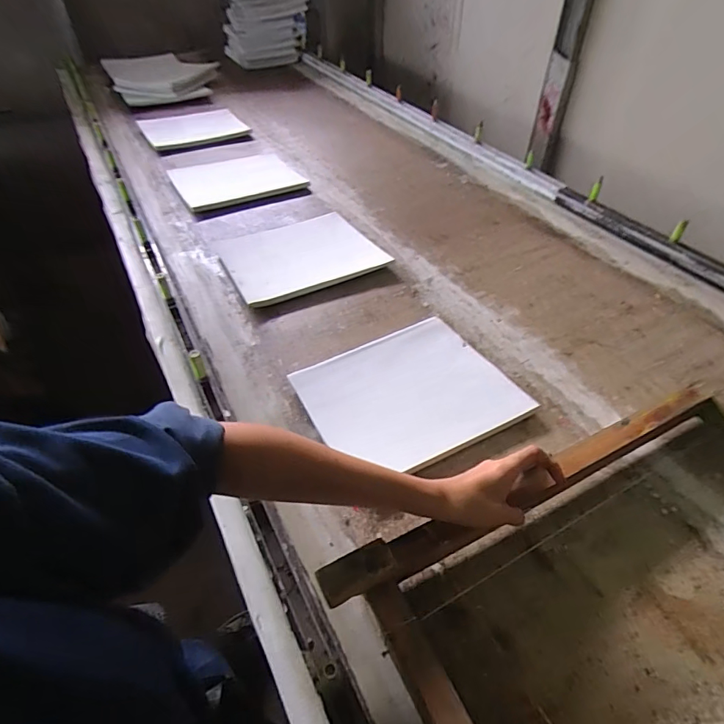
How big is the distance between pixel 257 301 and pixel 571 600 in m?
0.585

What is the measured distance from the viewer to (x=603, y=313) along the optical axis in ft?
2.439

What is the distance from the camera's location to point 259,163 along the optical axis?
3.614 ft

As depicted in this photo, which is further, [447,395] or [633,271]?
[633,271]

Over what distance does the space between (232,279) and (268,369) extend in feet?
0.725

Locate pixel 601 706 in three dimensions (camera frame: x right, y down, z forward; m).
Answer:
(0.200, 0.287, 0.379)

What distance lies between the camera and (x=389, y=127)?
4.314 feet

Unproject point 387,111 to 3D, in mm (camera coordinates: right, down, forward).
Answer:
(80, -791, 1434)

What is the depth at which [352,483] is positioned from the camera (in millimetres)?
402

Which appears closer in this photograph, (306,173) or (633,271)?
(633,271)

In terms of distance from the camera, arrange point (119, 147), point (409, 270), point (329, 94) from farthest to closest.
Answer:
point (329, 94) → point (119, 147) → point (409, 270)

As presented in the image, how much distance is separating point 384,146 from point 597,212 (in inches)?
23.80

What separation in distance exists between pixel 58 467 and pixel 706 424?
2.227 ft

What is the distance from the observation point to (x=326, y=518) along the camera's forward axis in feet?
1.620

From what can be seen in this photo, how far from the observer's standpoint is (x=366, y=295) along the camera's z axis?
77.1 cm

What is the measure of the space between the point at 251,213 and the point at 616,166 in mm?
1094

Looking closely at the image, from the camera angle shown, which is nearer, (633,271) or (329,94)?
(633,271)

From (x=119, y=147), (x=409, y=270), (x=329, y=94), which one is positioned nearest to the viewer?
(x=409, y=270)

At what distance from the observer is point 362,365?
64.0cm

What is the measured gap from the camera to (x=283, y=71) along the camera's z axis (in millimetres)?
1756

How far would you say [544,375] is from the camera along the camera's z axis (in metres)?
0.644

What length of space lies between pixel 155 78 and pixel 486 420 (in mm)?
1604

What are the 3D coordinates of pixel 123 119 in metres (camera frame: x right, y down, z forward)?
(-0.726, -0.739, 1.384)
